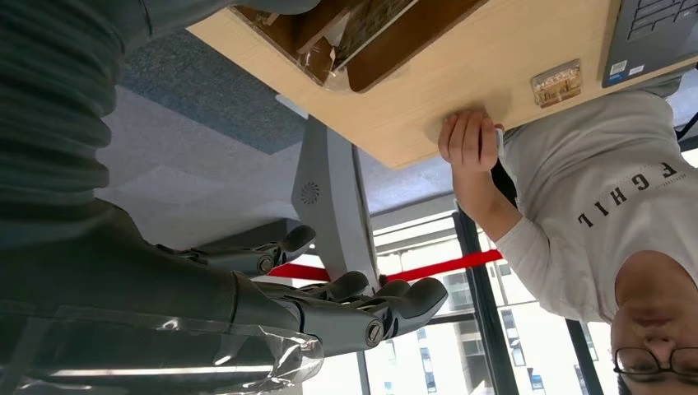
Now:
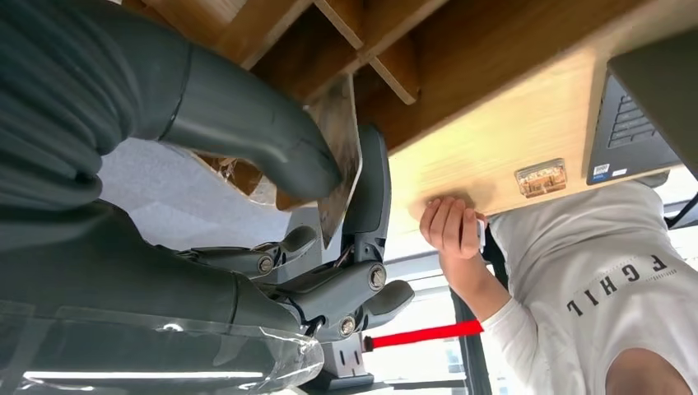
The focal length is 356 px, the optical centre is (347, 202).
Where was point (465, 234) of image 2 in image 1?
[485, 143]
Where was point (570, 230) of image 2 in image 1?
[580, 146]
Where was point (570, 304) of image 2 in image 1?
[581, 217]
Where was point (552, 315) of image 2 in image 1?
[564, 229]
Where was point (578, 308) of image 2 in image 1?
[588, 220]
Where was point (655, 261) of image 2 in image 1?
[665, 168]
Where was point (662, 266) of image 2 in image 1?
[671, 172]
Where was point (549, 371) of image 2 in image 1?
[561, 280]
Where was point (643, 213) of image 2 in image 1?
[652, 123]
